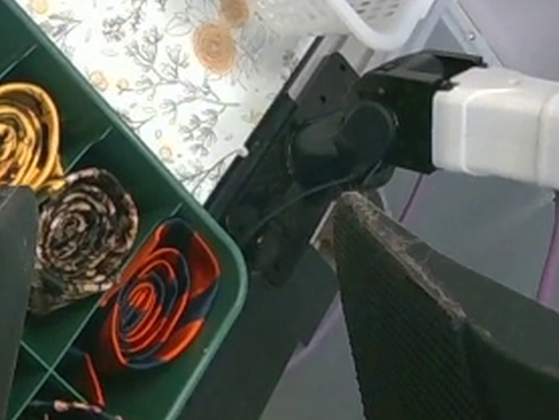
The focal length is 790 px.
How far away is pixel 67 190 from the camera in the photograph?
16.20 inches

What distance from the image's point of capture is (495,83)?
1.602 ft

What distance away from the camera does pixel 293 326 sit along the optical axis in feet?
1.939

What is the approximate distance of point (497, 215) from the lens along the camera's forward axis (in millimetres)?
787

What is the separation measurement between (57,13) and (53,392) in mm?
239

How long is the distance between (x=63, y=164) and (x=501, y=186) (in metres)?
0.507

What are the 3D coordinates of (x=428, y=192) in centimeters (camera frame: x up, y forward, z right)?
(1.7, 72.3, 13.0)

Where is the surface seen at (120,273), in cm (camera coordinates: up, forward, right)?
(-3.3, 41.6, -8.4)

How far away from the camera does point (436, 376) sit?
8.9 centimetres

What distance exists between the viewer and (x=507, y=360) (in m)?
0.076

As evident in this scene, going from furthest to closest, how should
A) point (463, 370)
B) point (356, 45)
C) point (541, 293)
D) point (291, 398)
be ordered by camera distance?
point (541, 293)
point (356, 45)
point (291, 398)
point (463, 370)

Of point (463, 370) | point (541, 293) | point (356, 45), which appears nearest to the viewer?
point (463, 370)

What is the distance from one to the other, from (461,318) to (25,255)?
0.080 metres

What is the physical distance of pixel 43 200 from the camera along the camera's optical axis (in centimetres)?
38.7

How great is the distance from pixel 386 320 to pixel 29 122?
1.093 feet

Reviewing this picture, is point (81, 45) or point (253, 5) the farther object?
point (253, 5)

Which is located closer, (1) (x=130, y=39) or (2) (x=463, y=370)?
(2) (x=463, y=370)

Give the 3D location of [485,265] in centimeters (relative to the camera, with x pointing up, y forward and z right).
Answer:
(-4.8, 76.1, 18.6)

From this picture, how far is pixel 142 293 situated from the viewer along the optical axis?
46.1 cm

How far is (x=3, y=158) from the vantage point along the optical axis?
394 millimetres

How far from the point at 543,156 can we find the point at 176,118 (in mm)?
237

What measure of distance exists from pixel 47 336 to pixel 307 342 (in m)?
0.238

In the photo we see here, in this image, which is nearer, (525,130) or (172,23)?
(525,130)
